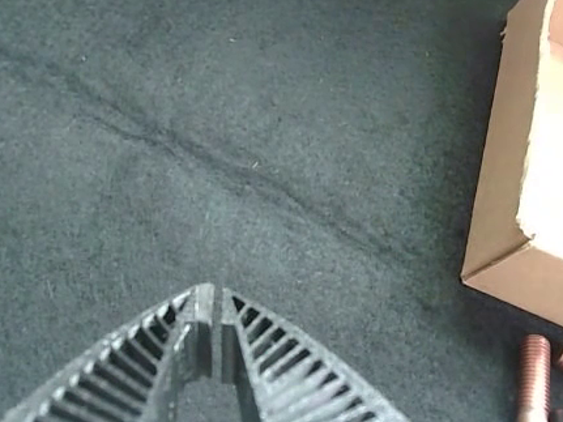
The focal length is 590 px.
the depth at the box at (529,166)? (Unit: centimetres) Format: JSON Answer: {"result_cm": 22.6}
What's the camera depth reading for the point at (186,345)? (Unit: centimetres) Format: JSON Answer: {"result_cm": 11.4}
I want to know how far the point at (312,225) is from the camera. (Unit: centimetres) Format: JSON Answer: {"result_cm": 23.7}
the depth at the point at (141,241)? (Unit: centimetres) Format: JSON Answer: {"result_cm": 21.5}
